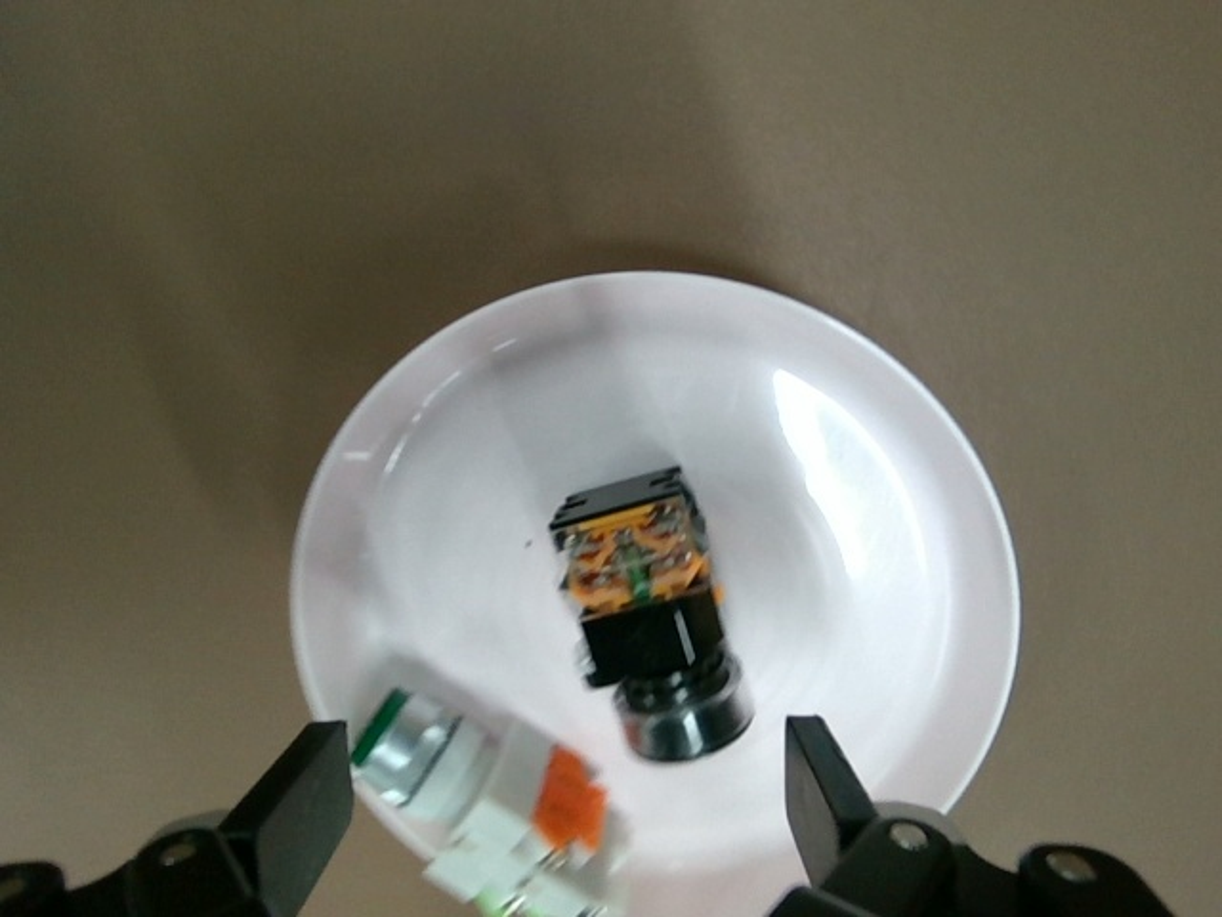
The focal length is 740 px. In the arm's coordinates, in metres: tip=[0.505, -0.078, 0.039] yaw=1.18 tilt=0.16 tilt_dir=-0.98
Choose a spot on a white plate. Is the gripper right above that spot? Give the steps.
White plate: pixel (863, 554)
Going straight down, the gripper lands at: (576, 688)
Offset right in the image ≈ 0.072 m
Offset up in the image ≈ 0.027 m
Image right, in the arm's axes = (cos(yaw), sin(yaw)) = (cos(1.18), sin(1.18)) = (0.381, 0.925)
Image up, in the arm's axes = (-sin(yaw), cos(yaw)) = (-0.925, 0.381)
Move = offset right × image right + offset up × image up = 0.072 × (0.381, 0.925) + 0.027 × (-0.925, 0.381) = (0.002, 0.077) m
Goal = tip + move = (0.505, -0.078) + (0.002, 0.077) = (0.507, -0.001) m
Distance to move = √(0.002² + 0.077²) = 0.077 m
Lined up (within 0.02 m)? 0.077 ≥ 0.02, so no
